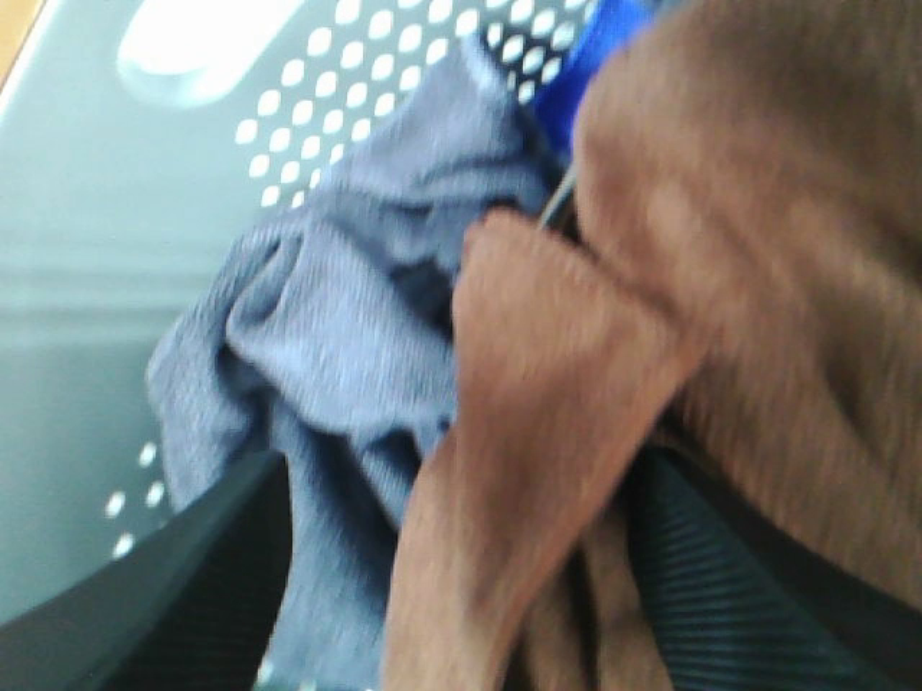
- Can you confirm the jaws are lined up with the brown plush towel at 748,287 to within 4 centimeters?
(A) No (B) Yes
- (A)
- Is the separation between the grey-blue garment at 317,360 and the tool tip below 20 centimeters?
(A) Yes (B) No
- (A)
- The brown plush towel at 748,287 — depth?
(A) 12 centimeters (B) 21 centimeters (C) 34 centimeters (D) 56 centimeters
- (A)
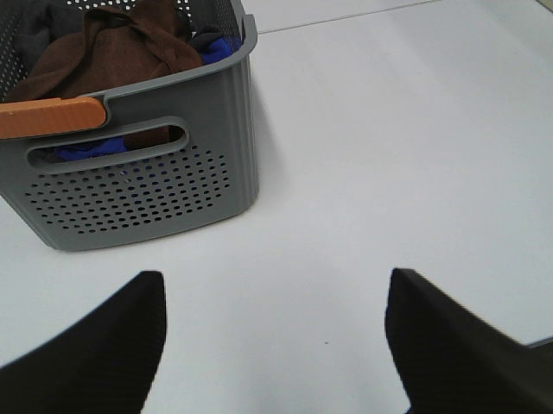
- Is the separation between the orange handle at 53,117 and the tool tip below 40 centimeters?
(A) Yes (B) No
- (A)
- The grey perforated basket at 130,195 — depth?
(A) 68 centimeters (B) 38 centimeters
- (B)
